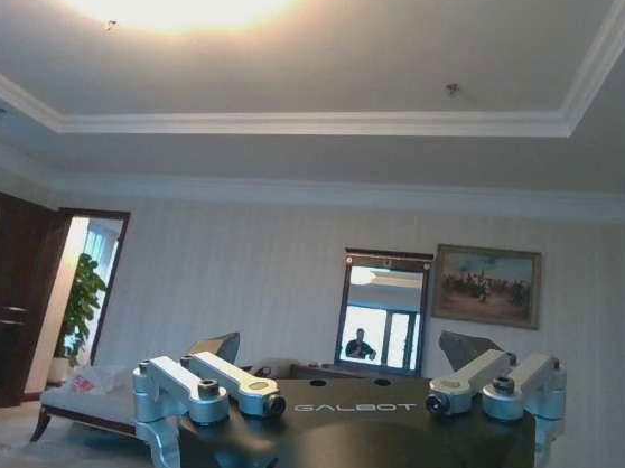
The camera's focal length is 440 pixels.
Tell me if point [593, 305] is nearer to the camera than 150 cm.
No
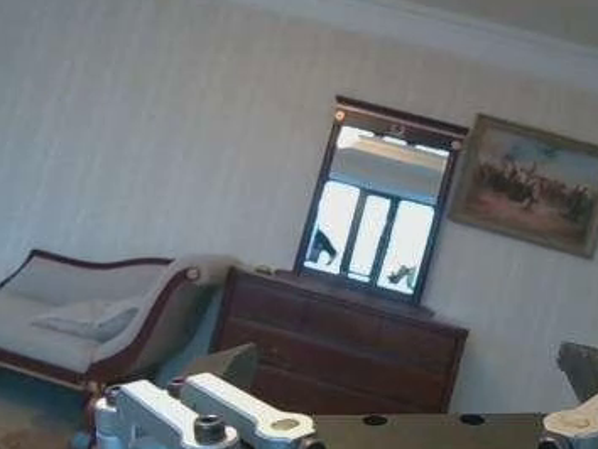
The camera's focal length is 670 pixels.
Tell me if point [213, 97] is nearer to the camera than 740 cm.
Yes
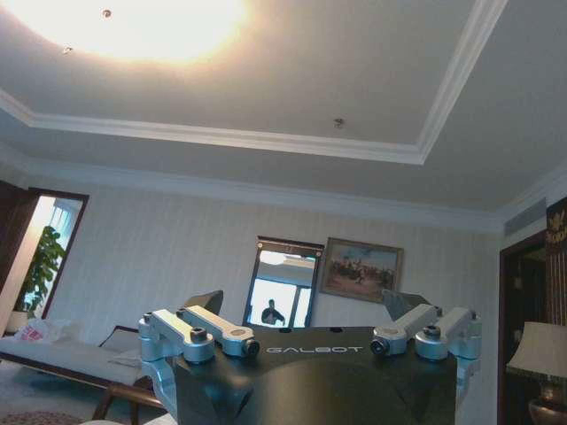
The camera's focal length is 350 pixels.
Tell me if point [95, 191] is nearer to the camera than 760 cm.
Yes
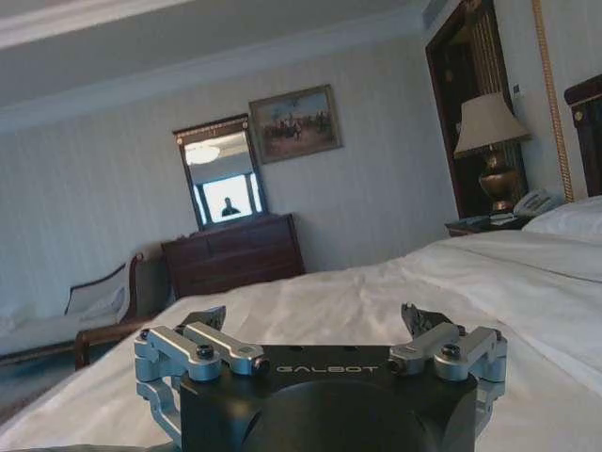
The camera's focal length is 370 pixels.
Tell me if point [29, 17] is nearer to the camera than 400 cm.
Yes
